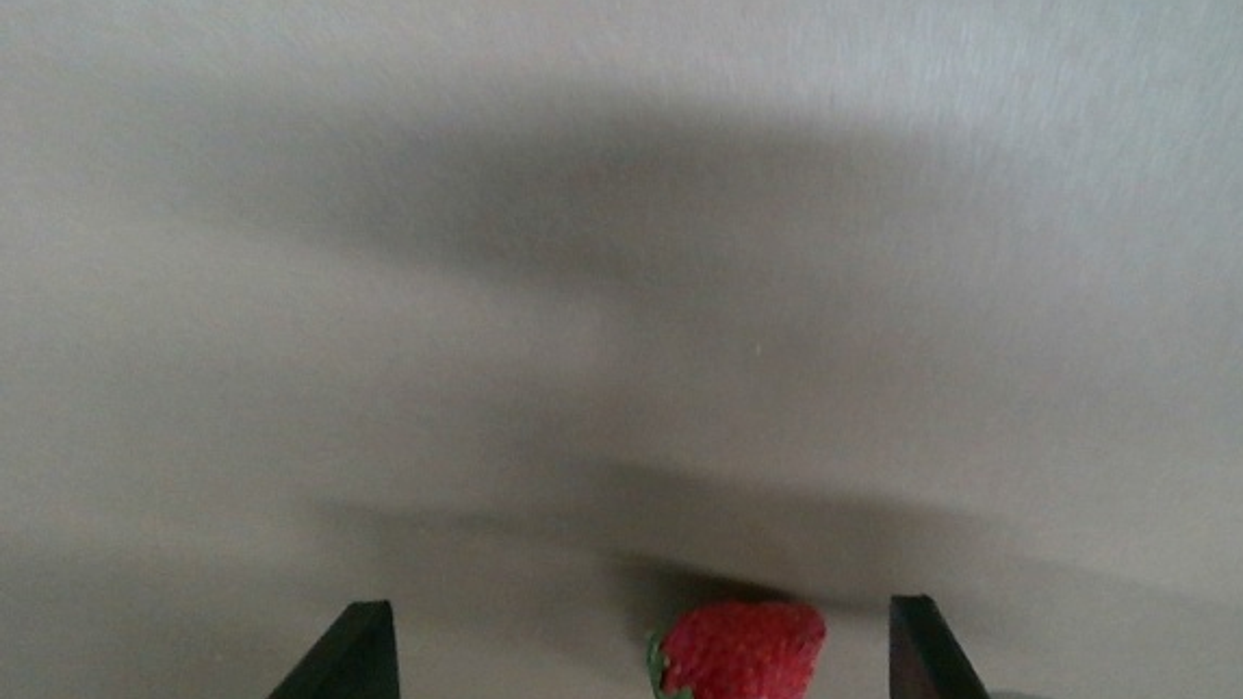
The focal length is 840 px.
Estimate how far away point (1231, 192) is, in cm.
15.4
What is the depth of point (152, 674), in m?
0.213
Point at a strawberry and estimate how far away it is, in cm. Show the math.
Location: (729, 667)
Endpoints: (651, 683), (808, 683)
Apparent span = 808 - 651 = 157 px
Real span ~ 3.2 cm
Depth = focal length * real span / apparent span = 840 * 3.2 / 157 = 17.1 cm
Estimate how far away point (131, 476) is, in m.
0.202
